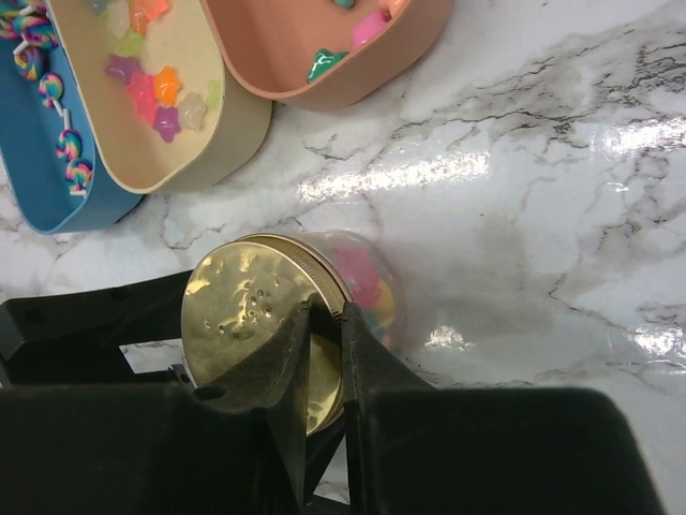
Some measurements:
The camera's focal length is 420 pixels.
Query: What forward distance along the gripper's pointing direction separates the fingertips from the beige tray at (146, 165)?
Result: about 5.0in
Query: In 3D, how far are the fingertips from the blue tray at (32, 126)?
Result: about 12.0in
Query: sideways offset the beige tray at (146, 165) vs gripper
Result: 4.5in to the left
